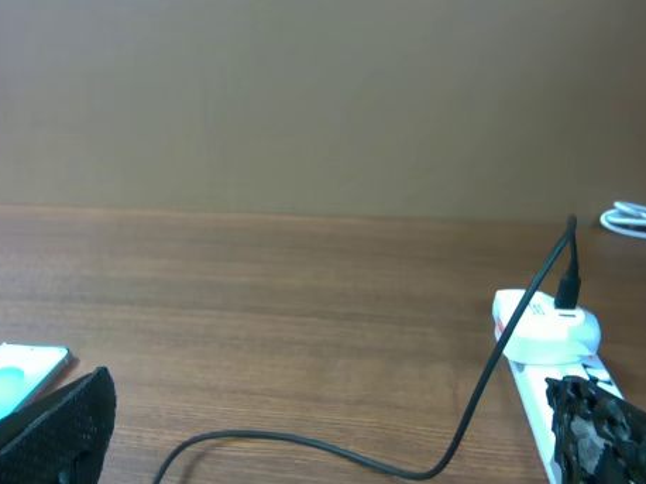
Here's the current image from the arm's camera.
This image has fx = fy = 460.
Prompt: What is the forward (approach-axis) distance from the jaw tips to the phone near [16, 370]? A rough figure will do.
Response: 8 in

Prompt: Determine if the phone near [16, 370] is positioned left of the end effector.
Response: yep

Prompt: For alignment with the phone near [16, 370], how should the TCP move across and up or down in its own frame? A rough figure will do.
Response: left: 10 in, then down: 7 in

